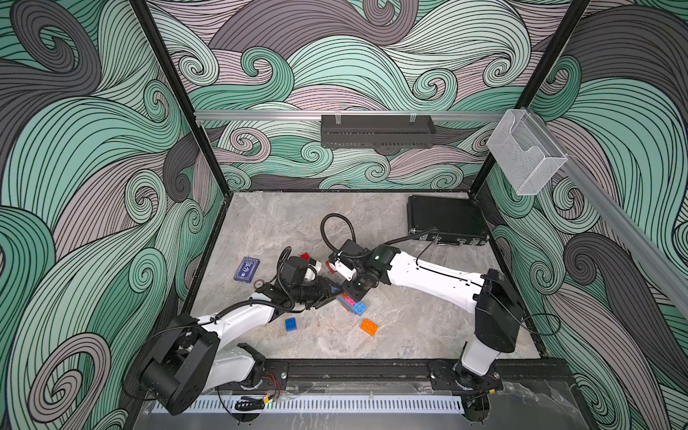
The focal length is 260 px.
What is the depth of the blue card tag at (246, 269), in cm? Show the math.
Real size ≈ 9.4 cm
Endpoints: (242, 281), (251, 257)
Apparent size = √((251 − 242)² + (281 − 257)²) = 26 px
Depth = focal length × real size / apparent size = 260 × 9.4 / 26 = 94.0 cm
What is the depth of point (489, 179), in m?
1.16
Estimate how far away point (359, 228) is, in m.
1.10
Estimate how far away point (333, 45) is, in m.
0.82
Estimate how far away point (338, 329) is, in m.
0.84
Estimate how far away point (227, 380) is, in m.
0.57
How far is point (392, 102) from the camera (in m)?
0.95
